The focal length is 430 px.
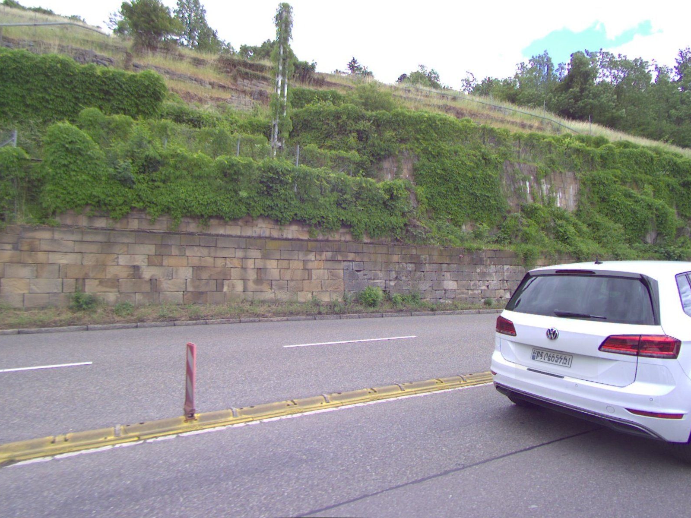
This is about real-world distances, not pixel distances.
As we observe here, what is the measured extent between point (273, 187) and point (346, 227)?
272 cm

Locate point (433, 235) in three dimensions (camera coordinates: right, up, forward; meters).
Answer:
(3.15, 0.82, 15.45)

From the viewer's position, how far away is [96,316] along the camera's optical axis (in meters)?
8.84

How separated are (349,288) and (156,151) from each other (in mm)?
6385

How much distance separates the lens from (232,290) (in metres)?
11.0

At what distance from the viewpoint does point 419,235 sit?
1493 cm

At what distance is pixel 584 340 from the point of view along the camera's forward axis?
118 inches

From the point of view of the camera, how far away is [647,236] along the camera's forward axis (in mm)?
20760

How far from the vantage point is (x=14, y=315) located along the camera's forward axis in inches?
318

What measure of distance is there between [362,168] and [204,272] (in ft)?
25.6

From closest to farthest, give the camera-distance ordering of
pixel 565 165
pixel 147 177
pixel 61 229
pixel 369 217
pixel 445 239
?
1. pixel 61 229
2. pixel 147 177
3. pixel 369 217
4. pixel 445 239
5. pixel 565 165

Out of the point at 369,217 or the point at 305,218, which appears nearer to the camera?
the point at 305,218

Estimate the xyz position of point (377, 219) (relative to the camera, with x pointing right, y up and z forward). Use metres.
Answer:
(1.01, 1.20, 13.78)

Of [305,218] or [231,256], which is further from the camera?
[305,218]

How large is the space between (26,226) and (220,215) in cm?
431

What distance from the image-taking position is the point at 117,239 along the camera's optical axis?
959 centimetres

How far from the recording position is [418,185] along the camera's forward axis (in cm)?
1636

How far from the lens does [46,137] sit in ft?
30.0

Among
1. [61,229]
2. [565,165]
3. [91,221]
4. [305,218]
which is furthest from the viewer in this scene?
[565,165]

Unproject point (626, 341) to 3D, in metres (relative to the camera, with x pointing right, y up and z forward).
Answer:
(1.84, -0.52, 2.91)

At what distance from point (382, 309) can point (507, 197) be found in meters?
9.19

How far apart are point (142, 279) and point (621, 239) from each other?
66.1 feet

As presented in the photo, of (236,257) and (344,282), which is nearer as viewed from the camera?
(236,257)
